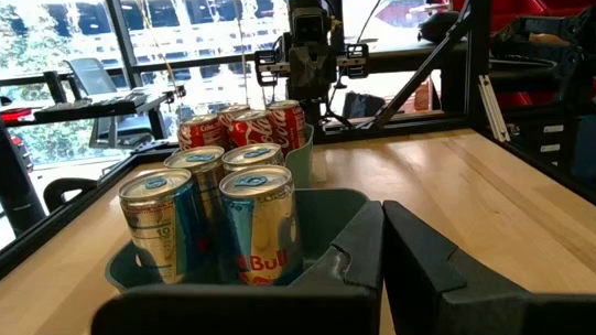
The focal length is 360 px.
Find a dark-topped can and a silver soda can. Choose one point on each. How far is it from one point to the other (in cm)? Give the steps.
Dark-topped can: at (160, 195), depth ≈ 25.5 cm
Silver soda can: at (258, 191), depth ≈ 24.1 cm
Offset across the image ≈ 7.4 cm
Depth offset = 25.5 - 24.1 = 1.4 cm
Distance = √(offset across the image² + depth offset²) = √(7.4² + 1.4²) = 7.5 cm
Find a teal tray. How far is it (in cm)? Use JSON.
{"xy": [328, 206], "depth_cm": 37.5}
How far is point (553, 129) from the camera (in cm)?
85.6
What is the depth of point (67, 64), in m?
2.98
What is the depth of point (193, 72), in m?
3.46
